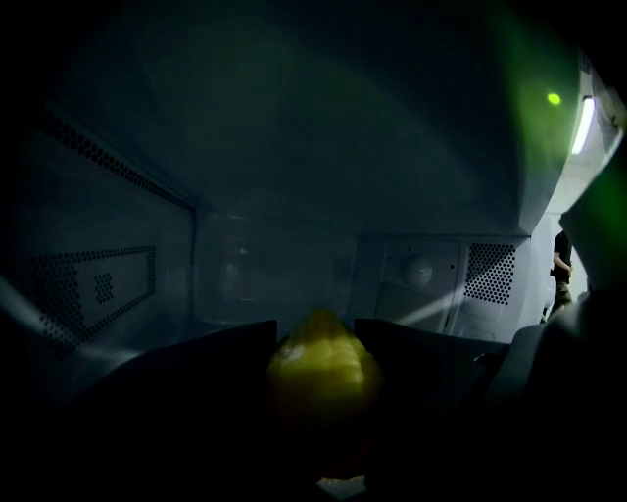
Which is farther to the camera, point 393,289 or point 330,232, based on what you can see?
point 330,232

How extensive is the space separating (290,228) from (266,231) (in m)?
0.04

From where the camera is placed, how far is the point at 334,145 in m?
0.07

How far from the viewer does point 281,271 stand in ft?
0.79

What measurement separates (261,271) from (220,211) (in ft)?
0.36

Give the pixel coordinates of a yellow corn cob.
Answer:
[323,377]

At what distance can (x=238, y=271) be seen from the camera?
0.710 feet

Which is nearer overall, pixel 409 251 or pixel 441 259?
pixel 441 259

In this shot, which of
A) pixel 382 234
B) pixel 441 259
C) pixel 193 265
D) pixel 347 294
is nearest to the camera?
pixel 441 259

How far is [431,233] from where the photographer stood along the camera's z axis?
158 millimetres

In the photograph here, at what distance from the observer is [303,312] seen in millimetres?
253

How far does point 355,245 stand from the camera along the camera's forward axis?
286 mm

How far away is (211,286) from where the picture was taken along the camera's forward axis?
19.7 cm

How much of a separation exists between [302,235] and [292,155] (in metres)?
0.17

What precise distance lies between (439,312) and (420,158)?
16.8cm

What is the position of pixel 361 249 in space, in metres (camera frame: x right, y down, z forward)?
(0.089, -0.001, 0.277)

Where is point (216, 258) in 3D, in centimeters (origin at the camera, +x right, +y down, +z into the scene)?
(-14.9, 1.3, 20.0)

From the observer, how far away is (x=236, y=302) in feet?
0.70
